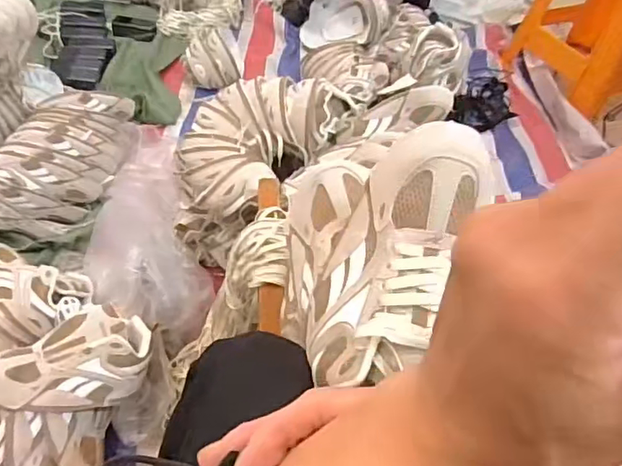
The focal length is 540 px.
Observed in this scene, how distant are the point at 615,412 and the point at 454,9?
1.933 metres

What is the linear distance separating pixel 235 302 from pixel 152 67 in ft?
3.153

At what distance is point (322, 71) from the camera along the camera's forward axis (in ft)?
4.678

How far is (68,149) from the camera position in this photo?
110.2 centimetres

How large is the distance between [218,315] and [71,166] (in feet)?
1.659

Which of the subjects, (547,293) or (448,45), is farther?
(448,45)

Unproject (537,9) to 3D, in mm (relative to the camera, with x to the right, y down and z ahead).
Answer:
(652, -651, 1626)

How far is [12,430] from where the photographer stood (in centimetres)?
71.2

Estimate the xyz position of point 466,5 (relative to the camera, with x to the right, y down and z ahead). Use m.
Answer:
(0.522, -0.771, 1.879)

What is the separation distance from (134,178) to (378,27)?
850 mm

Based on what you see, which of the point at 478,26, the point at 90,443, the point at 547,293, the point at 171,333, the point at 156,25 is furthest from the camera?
the point at 478,26

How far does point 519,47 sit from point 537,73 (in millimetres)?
111

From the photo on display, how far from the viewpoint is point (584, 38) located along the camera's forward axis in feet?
5.239

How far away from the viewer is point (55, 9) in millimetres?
1575

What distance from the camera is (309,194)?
51.4 centimetres

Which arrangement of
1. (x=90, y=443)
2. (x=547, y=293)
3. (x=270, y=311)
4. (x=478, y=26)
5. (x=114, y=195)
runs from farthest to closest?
(x=478, y=26) → (x=114, y=195) → (x=90, y=443) → (x=270, y=311) → (x=547, y=293)

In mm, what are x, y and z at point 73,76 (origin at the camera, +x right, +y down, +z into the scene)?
(-637, -419, 1406)

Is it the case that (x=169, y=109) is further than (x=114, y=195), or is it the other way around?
(x=169, y=109)

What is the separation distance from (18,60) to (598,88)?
1.481m

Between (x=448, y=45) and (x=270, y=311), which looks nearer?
(x=270, y=311)

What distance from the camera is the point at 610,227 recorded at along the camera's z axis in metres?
0.120

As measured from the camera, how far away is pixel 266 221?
2.450 ft

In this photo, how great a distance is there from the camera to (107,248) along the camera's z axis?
3.278 ft
